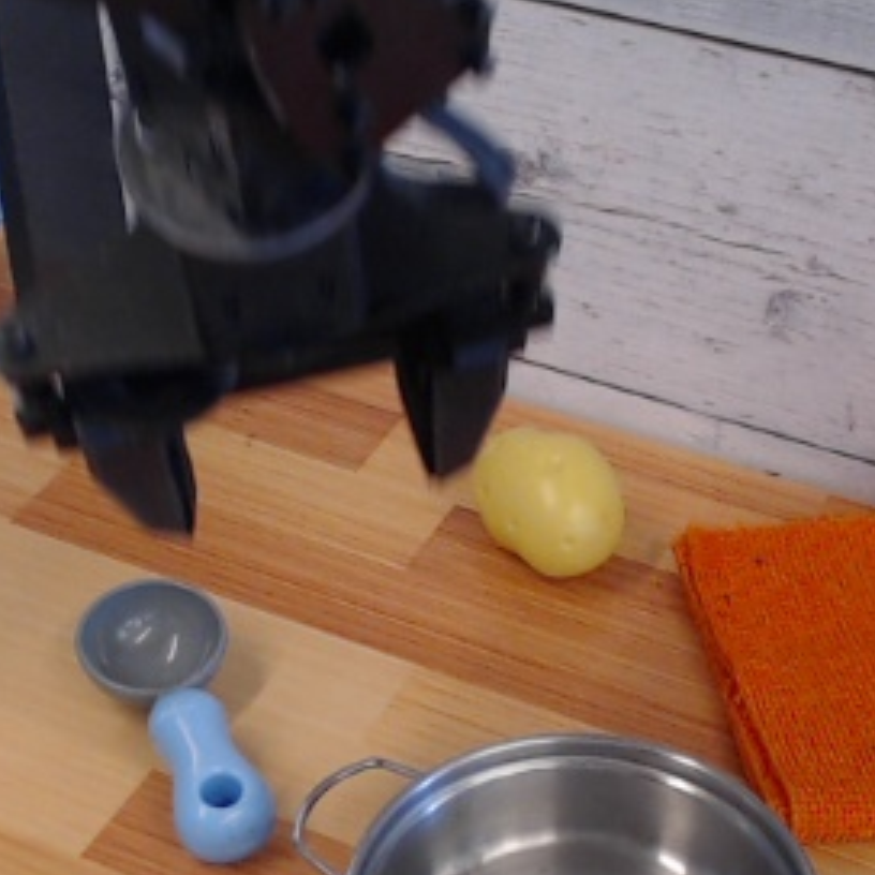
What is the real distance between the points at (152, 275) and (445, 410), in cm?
6.0
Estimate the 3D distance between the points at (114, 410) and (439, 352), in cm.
5.9
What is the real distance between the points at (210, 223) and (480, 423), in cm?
9.6
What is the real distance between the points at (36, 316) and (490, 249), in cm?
7.9
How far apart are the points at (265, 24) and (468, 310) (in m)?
0.116
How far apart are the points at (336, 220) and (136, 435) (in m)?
0.071
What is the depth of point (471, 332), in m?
0.352
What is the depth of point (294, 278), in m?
0.317
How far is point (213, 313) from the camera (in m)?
0.321
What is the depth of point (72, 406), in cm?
34.7
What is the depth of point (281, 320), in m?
0.329
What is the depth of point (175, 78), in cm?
27.0
